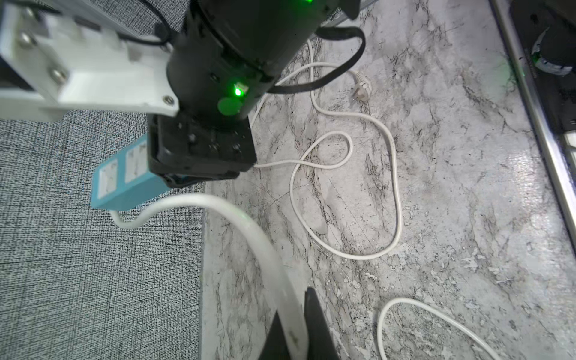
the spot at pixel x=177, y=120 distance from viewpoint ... 12.3 centimetres
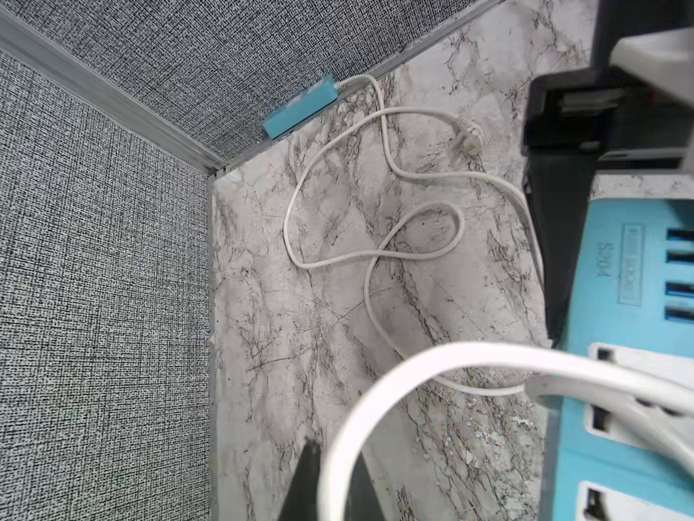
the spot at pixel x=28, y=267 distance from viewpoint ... 40.4 centimetres
